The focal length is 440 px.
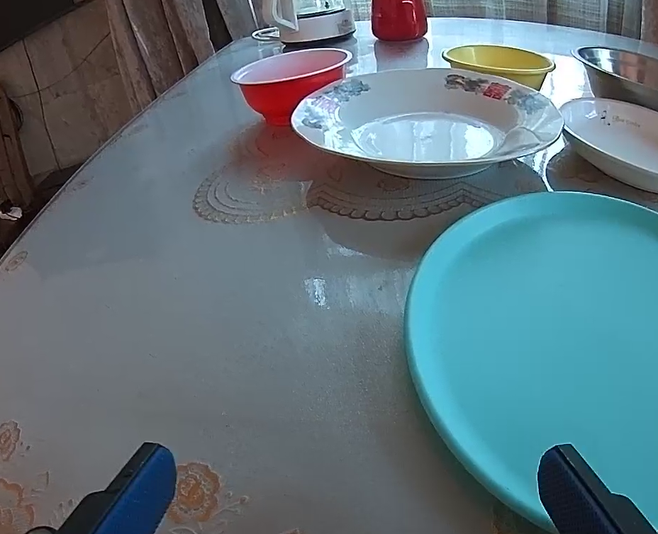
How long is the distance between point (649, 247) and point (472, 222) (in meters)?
0.111

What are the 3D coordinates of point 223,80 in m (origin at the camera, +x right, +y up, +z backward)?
(-0.154, 0.274, -0.580)

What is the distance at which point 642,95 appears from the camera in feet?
0.995

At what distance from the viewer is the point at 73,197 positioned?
377mm

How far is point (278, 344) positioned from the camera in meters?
0.197

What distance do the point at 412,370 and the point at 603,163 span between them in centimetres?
21.4

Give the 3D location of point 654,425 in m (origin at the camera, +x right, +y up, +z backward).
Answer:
(0.131, -0.060, -0.130)

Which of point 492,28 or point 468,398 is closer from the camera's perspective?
point 468,398

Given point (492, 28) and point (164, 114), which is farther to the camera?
point (492, 28)

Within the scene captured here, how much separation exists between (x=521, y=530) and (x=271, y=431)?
0.337 feet

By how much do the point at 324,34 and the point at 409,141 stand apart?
0.443 metres

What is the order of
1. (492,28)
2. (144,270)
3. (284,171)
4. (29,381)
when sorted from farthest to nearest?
(492,28) → (284,171) → (144,270) → (29,381)

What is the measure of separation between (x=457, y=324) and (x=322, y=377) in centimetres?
6.4

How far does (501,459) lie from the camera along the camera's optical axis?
135mm

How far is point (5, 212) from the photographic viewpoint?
1.442 m

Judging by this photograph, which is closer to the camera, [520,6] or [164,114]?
[164,114]

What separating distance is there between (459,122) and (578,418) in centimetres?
26.7

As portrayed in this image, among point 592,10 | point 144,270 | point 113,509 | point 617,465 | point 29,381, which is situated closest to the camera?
point 113,509

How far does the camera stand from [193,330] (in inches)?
8.39

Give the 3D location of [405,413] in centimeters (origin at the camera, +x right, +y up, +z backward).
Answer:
(3.0, -5.7, -16.1)

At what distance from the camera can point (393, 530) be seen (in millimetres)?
127

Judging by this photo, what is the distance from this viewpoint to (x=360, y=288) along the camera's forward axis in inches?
8.51

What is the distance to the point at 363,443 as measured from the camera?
154mm
